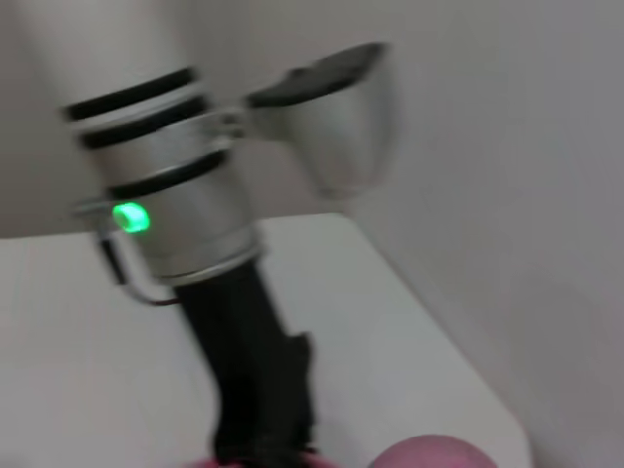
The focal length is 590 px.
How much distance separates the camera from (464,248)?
22.69 inches

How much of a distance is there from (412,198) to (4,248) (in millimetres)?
451

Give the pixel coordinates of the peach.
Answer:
(440,454)

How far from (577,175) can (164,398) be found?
0.383m

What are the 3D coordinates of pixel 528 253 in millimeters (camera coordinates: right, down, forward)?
(177, 15, 499)

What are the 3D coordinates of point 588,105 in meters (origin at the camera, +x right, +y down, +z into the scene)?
(0.194, -0.093, 0.430)

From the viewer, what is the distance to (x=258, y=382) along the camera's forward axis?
1.166ft

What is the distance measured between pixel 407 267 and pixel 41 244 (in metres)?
0.417

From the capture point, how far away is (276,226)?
770mm

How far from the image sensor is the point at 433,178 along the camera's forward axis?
59.5cm

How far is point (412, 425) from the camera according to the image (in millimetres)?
530

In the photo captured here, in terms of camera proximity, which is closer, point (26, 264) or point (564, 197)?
point (564, 197)

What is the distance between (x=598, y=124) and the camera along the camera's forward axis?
42.6 centimetres

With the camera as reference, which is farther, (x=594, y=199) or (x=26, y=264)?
(x=26, y=264)

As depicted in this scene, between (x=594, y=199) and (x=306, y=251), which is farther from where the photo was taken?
(x=306, y=251)

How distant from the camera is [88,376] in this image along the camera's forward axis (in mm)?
524

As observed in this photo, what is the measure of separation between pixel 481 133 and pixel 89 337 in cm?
40.9

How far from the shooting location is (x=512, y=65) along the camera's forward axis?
483mm
